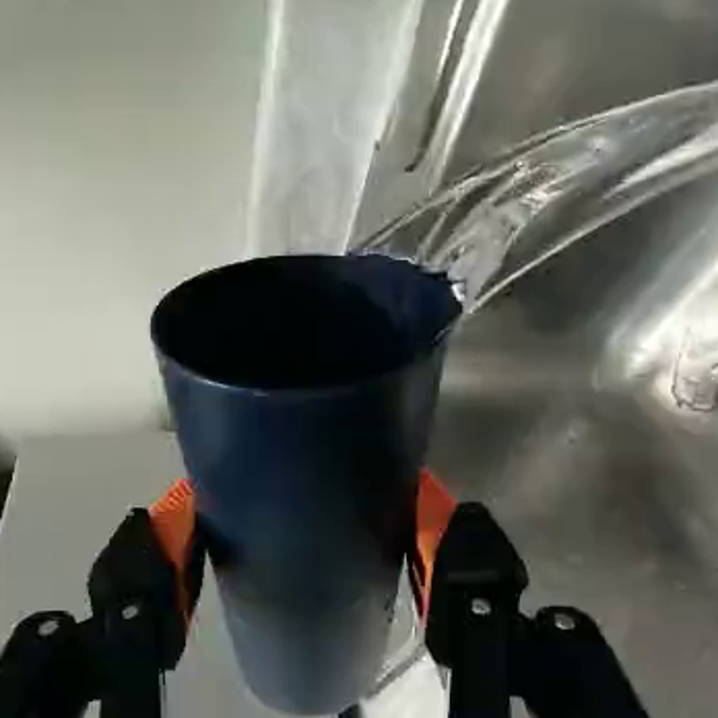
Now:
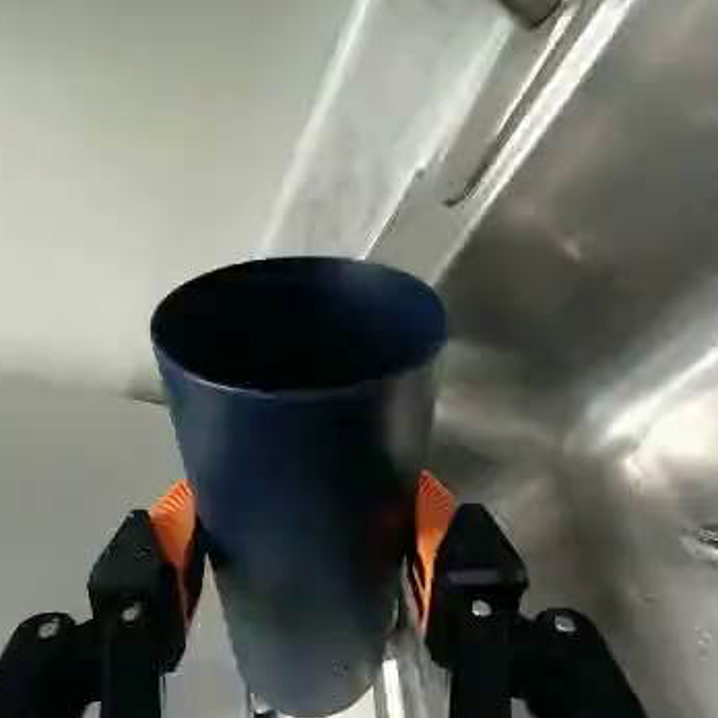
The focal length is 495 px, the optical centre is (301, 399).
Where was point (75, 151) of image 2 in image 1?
[49, 212]
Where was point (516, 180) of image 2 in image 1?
[468, 126]
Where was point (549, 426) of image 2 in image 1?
[573, 365]
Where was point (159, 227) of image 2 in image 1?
[145, 263]
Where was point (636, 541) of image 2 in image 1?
[687, 465]
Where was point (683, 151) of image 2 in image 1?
[635, 51]
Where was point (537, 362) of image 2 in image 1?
[542, 304]
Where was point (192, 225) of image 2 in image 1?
[175, 253]
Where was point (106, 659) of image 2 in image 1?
on the gripper
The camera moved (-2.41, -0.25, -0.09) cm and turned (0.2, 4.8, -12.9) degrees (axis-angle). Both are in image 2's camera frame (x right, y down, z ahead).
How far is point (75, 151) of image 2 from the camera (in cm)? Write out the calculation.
Same point in image 1: (49, 212)
Lens distortion: small
With the camera's turn undone = (49, 212) rotated by (-0.2, -4.8, 12.9) degrees = (46, 147)
Shift in x = 46 − 75 = -29 px
Pixels from centre = 46 − 301 = -255 px
Depth = (focal length × move right − pixels from centre × move ahead) ÷ shift = (495 × (-2.41) − (-255) × (-0.09)) ÷ (-29) = (-1192.95 − 22.95) ÷ (-29) = -1215.9 ÷ (-29) = 41.9 cm
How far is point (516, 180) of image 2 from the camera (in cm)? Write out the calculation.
Same point in image 1: (468, 126)
Lens distortion: small
With the camera's turn undone = (468, 126) rotated by (-0.2, -4.8, 12.9) degrees = (477, 174)
Shift in x = 477 − 516 = -39 px
Pixels from centre = 477 − 301 = 176 px
Depth = (focal length × move right − pixels from centre × move ahead) ÷ shift = (495 × (-2.41) − 176 × (-0.09)) ÷ (-39) = (-1192.95 − (-15.84)) ÷ (-39) = -1177.11 ÷ (-39) = 30.2 cm
